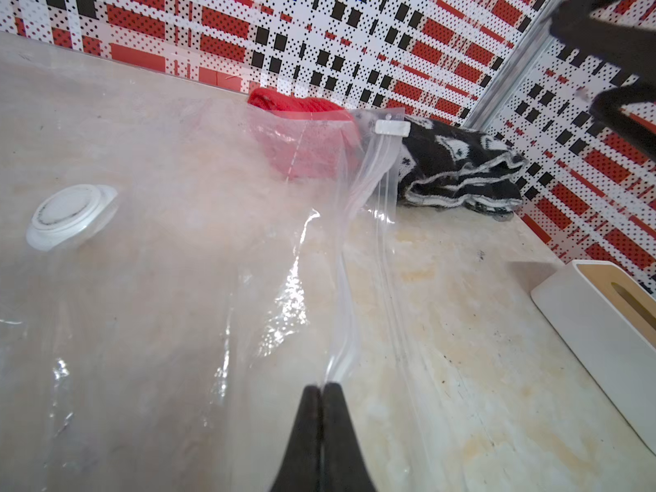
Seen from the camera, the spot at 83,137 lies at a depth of 24.3cm.
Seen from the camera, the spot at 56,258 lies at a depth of 16.9cm.
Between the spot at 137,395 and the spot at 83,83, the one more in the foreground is the spot at 137,395.
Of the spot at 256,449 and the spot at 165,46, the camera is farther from the spot at 165,46.
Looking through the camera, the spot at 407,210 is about 38.7cm away.
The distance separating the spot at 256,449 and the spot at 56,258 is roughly 16.5cm.
